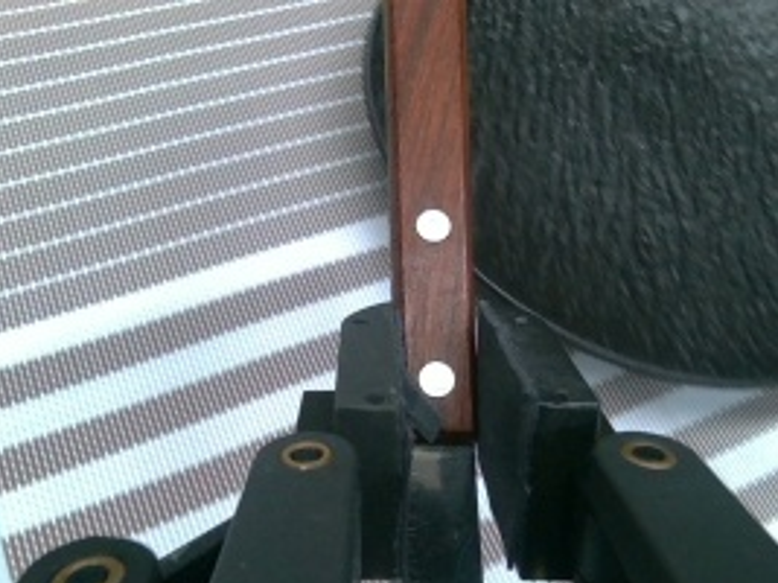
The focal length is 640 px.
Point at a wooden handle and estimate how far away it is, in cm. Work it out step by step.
Position in the image: (435, 249)
Endpoints: (390, 221), (469, 218)
Span in the image = √((469 − 390)² + (221 − 218)²) = 79 px
Real span ≈ 1.2 cm
Depth = focal length × real span / span in the image = 640 × 1.2 / 79 = 9.7 cm
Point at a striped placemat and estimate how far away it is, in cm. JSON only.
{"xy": [152, 173], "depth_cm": 20.5}
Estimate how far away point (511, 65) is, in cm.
23.1
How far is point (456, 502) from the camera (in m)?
0.091
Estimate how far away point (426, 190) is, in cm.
9.7
